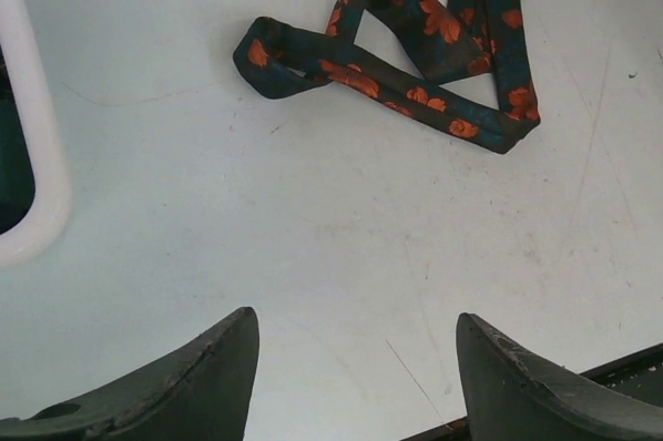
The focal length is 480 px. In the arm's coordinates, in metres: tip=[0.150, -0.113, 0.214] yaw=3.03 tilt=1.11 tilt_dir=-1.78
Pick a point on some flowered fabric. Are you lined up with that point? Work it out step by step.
Flowered fabric: pixel (462, 41)
Spot straight below the gripper: (300, 351)
Error right in the picture ~ 0.124 m
Error up in the picture ~ 0.250 m
Picture right, in the arm's axes = (cos(yaw), sin(yaw)) = (cos(3.03), sin(3.03)) = (-0.994, 0.111)
Picture up, in the arm's axes = (-sin(yaw), cos(yaw)) = (-0.111, -0.994)
Move = error right * picture right + error up * picture up = 0.124 * (-0.994, 0.111) + 0.250 * (-0.111, -0.994) = (-0.151, -0.235) m
Goal = tip + move = (0.150, -0.113) + (-0.151, -0.235) = (-0.001, -0.348) m
Distance to move = sqrt((-0.151)**2 + (-0.235)**2) = 0.279 m
Lined up (within 0.02 m)? 0.279 >= 0.02, so no
